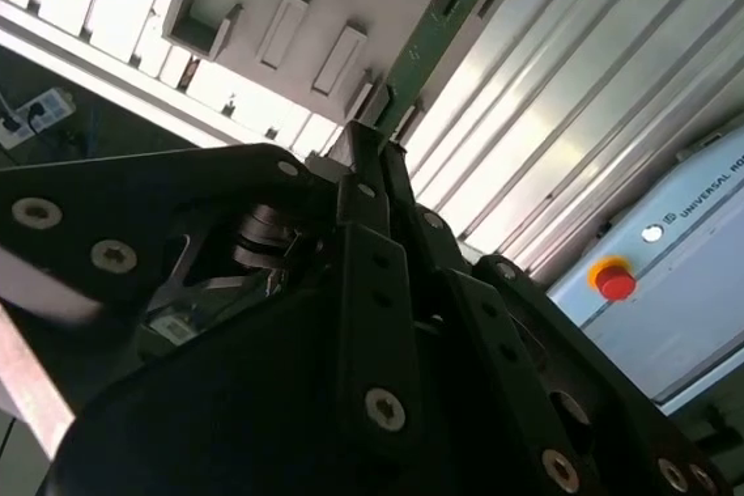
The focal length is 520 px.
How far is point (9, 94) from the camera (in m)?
1.302
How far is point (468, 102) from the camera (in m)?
0.412
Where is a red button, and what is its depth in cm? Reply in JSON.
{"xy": [616, 284], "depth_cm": 42.8}
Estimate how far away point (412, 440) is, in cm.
6.2
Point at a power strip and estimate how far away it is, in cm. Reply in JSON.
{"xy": [58, 106], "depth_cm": 129.6}
